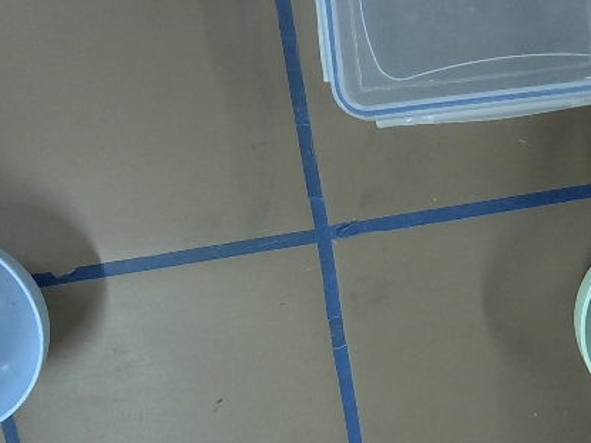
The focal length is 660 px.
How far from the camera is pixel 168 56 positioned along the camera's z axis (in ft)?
1.486

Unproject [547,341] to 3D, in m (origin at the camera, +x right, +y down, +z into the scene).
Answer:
(0.186, 0.088, 0.472)

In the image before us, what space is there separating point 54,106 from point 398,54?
0.234 metres

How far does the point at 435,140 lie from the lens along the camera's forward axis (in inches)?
17.95

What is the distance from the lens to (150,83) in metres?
0.456

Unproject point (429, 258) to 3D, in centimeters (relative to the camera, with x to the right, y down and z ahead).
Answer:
(9.5, 2.6, 46.6)

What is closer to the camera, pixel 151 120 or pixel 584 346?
pixel 584 346

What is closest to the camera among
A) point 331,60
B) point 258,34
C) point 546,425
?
point 331,60

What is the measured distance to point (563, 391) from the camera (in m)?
0.477

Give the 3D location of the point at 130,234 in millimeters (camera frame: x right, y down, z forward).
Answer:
(-114, 9, 469)

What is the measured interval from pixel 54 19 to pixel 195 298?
0.674ft

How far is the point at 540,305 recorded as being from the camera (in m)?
0.469

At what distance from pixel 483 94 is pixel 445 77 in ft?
0.079

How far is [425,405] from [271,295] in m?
0.141

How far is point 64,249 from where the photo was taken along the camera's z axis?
0.473m

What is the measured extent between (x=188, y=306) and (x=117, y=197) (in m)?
0.090

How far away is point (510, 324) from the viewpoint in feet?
1.545

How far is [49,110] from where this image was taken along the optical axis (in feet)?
1.509

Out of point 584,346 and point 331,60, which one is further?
point 584,346

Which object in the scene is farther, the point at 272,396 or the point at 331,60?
the point at 272,396

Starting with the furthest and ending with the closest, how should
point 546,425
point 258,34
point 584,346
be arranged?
point 546,425, point 258,34, point 584,346

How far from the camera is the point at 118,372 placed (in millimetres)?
482

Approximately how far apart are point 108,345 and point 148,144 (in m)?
0.146
